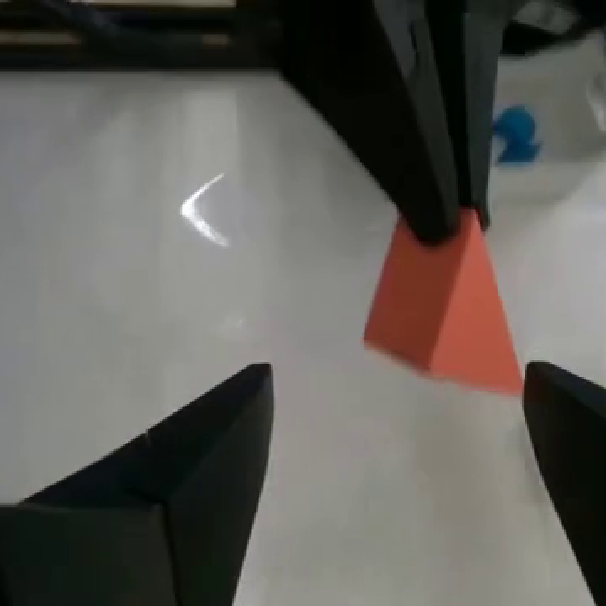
From the wrist camera view, how far is the red-orange block at pixel 436,322 from the fingertips, in cm? No need to be exact. About 3 centimetres
